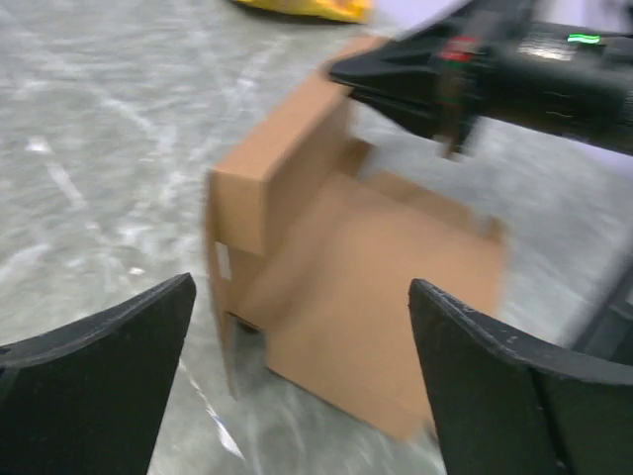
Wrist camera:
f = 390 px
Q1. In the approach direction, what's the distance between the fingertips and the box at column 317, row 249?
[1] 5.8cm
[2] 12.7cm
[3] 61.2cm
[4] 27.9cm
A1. [2] 12.7cm

